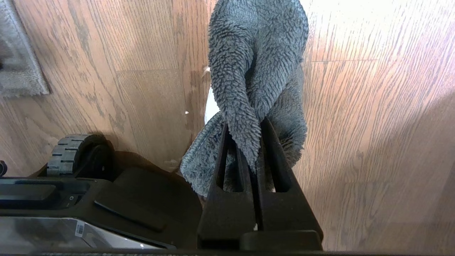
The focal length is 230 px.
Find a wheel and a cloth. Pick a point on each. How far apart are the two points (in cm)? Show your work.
Wheel: pixel (71, 149), depth ≈ 43.8 cm
Cloth: pixel (22, 82), depth ≈ 45.3 cm
Difference across the image ≈ 17.0 cm
Depth difference = 45.3 − 43.8 = 1.5 cm
Straight-line distance = √(difference across the image² + depth difference²) = √(17.0² + 1.5²) = 17.1 cm
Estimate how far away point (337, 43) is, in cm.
42.2
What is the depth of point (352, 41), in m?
0.419
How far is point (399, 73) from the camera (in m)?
0.450
